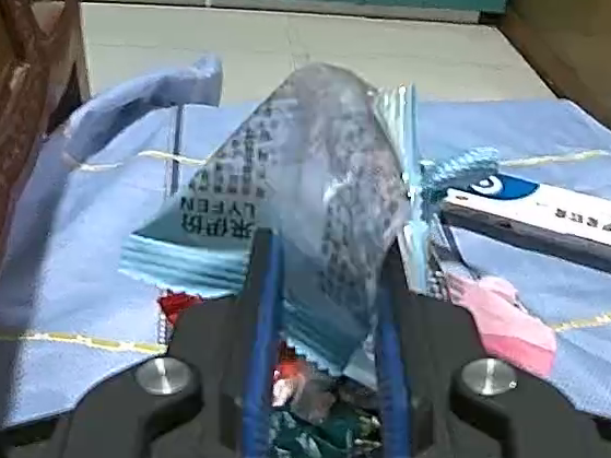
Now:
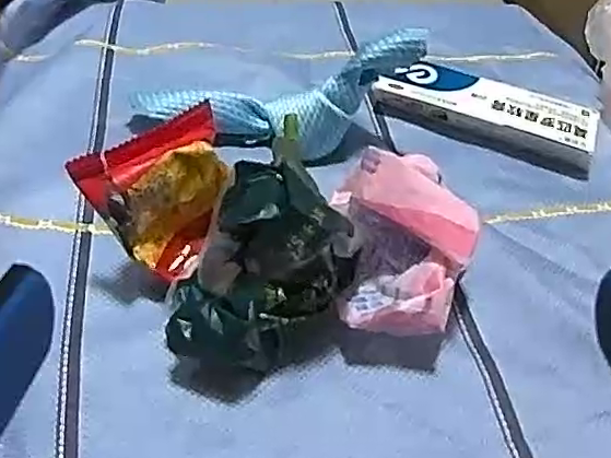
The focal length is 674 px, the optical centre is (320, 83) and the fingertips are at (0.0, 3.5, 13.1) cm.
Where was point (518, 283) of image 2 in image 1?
[586, 388]
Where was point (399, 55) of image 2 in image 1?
[470, 173]
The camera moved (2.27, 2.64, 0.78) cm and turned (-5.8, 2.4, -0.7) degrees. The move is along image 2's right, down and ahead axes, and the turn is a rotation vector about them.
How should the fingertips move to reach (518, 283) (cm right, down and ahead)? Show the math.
Match in image 1: (586, 388)
Lens distortion: too large to triangulate
Depth ≈ 28.9 cm
Right of the camera ≈ 9.1 cm
Down from the camera ≈ 9.2 cm
Offset = (right, down, depth) - fingertips = (9.1, 9.2, 28.9) - (0.0, 3.5, 13.1) = (9.1, 5.7, 15.8) cm
Would closing now pinch that exact spot? no
